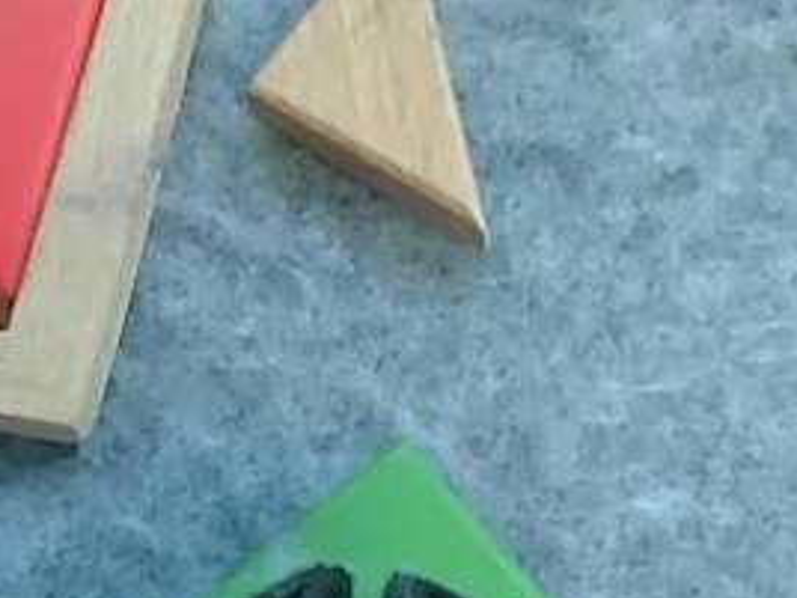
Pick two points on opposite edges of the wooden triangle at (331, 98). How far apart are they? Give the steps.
Actual size ~ 2.3 cm
Edge pixels: (264, 114), (446, 71)
Size in pixels = sqrt((446 - 264)**2 + (114 - 71)**2) = 187 px
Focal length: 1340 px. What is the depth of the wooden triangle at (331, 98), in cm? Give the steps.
Depth = focal length * actual size / size in pixels = 1340 * 2.3 / 187 = 16.5 cm
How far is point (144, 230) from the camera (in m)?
0.158
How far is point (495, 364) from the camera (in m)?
0.160
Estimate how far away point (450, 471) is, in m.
0.156
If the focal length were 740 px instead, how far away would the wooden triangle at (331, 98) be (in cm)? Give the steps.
Depth = focal length * actual size / size in pixels = 740 * 2.3 / 187 = 9.1 cm
